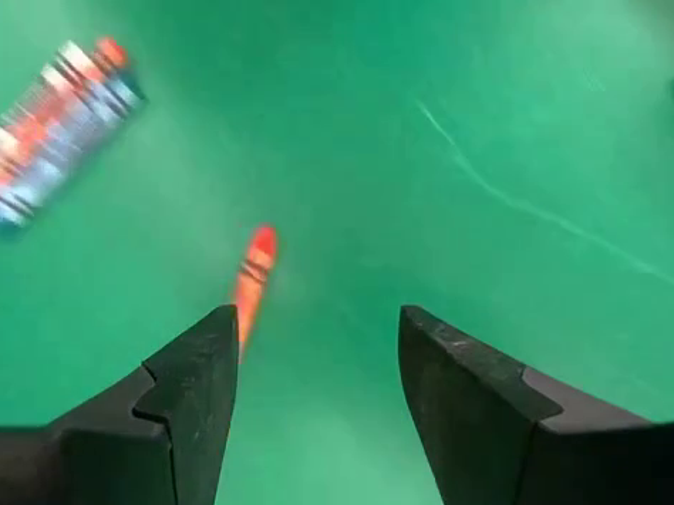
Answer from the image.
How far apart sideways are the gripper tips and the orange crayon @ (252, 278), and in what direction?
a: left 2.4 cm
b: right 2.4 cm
a
